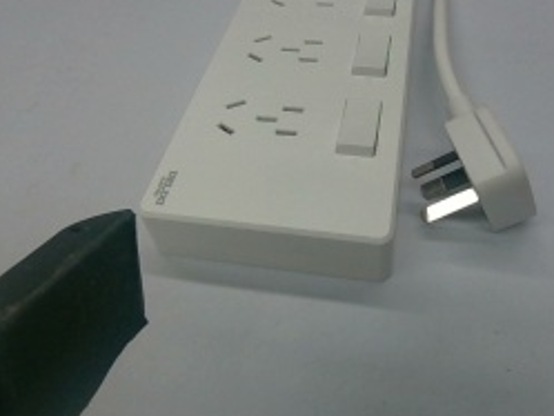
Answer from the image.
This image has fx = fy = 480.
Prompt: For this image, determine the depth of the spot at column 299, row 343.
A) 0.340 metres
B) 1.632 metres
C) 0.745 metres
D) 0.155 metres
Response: D)

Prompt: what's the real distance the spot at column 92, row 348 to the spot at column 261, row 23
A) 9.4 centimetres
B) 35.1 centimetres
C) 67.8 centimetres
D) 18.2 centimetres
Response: D)

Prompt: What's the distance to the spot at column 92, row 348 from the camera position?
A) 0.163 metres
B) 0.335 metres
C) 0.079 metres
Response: C)

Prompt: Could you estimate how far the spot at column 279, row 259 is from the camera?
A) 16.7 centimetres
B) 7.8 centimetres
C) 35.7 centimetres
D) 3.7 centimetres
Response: A)

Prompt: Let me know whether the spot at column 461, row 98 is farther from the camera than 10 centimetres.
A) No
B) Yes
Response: B)

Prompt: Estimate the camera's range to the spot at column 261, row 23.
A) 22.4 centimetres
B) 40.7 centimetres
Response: A)

